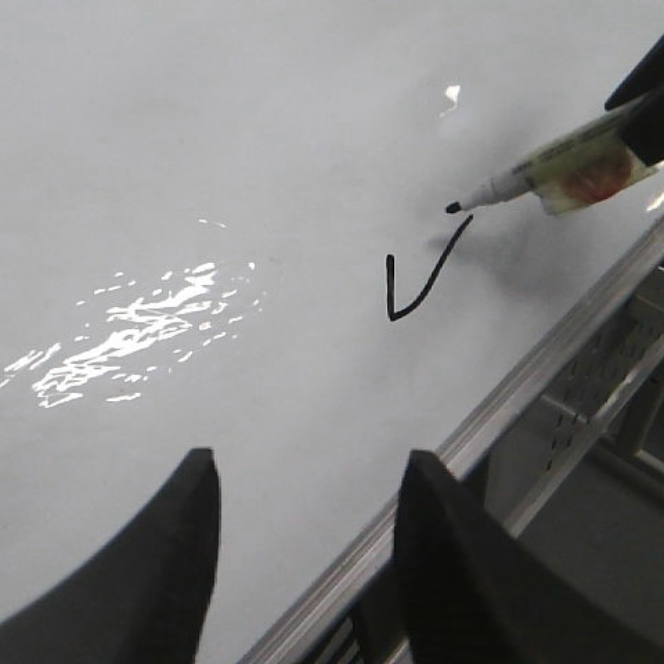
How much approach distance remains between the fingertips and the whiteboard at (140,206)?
17.0 cm
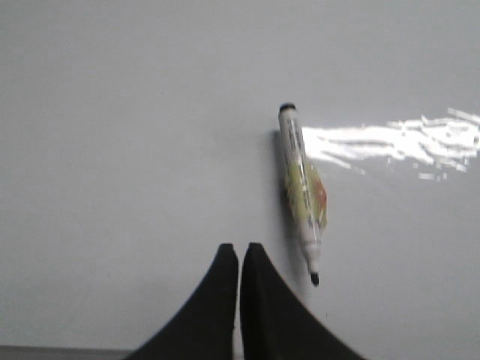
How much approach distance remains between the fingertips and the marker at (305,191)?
13.6 cm
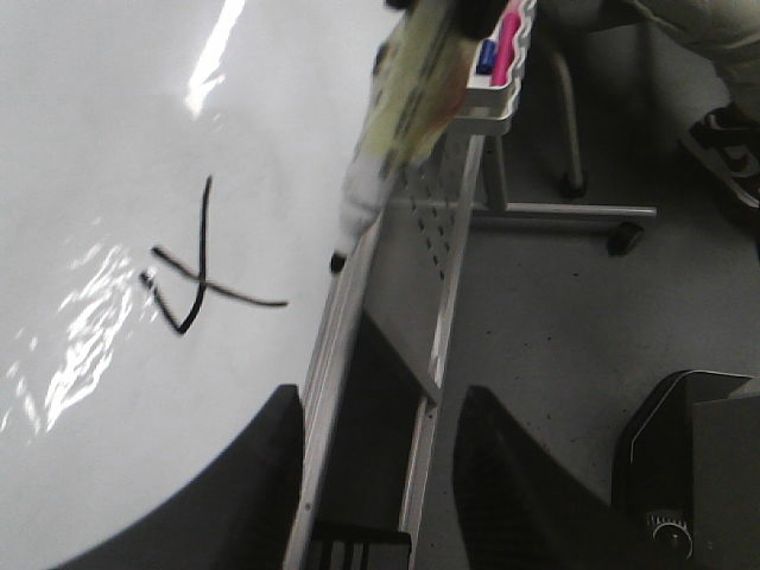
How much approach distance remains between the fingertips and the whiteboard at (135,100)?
18.2 cm
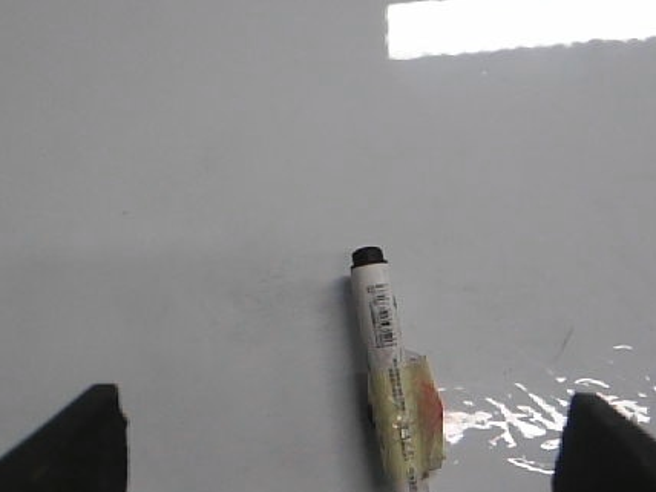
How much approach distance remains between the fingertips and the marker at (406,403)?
16.2 cm
